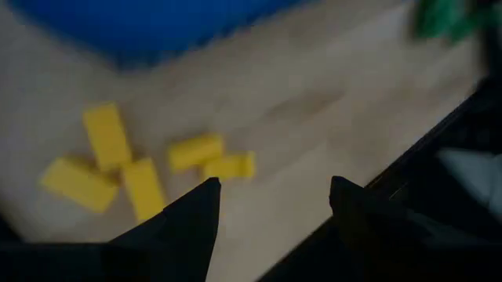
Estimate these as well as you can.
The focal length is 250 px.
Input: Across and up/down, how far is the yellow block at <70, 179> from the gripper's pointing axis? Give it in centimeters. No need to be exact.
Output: left by 17 / down by 5
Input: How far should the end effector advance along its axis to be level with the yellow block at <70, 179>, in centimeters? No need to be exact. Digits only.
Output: 10
